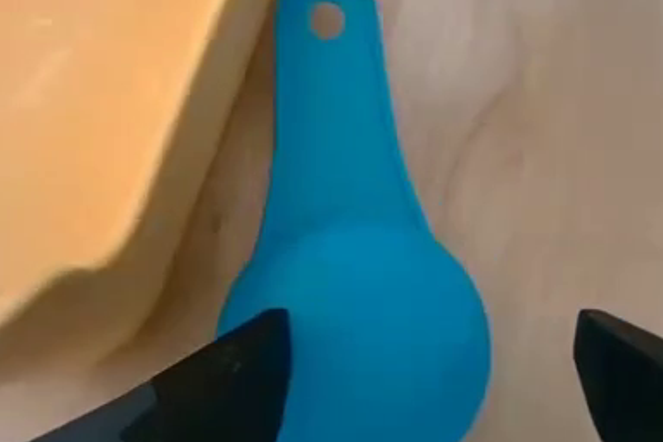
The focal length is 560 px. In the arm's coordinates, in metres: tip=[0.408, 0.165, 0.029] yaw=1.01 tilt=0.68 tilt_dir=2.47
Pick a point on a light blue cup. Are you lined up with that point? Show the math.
Light blue cup: at (358, 335)
Spot straight below the gripper: (433, 348)
Offset right in the image ≈ -0.015 m
Offset up in the image ≈ 0.002 m
Image right, in the arm's axes = (cos(yaw), sin(yaw)) = (cos(1.01), sin(1.01)) = (0.532, 0.847)
Image up, in the arm's axes = (-sin(yaw), cos(yaw)) = (-0.847, 0.532)
Move = offset right × image right + offset up × image up = -0.015 × (0.532, 0.847) + 0.002 × (-0.847, 0.532) = (-0.010, -0.012) m
New position = tip + move = (0.408, 0.165) + (-0.010, -0.012) = (0.398, 0.153) m
Distance to move = √((-0.010)² + (-0.012)²) = 0.016 m
Lined up (within 0.02 m)? 0.016 < 0.02, so yes
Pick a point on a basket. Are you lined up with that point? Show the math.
Basket: at (6, 137)
Spot straight below the gripper: (433, 348)
Offset right in the image ≈ -0.108 m
Offset up in the image ≈ 0.056 m
Image right, in the arm's axes = (cos(yaw), sin(yaw)) = (cos(1.01), sin(1.01)) = (0.532, 0.847)
Image up, in the arm's axes = (-sin(yaw), cos(yaw)) = (-0.847, 0.532)
Move = offset right × image right + offset up × image up = -0.108 × (0.532, 0.847) + 0.056 × (-0.847, 0.532) = (-0.105, -0.062) m
New position = tip + move = (0.408, 0.165) + (-0.105, -0.062) = (0.303, 0.103) m
Distance to move = √((-0.105)² + (-0.062)²) = 0.122 m
Lined up (within 0.02 m)? 0.122 ≥ 0.02, so no
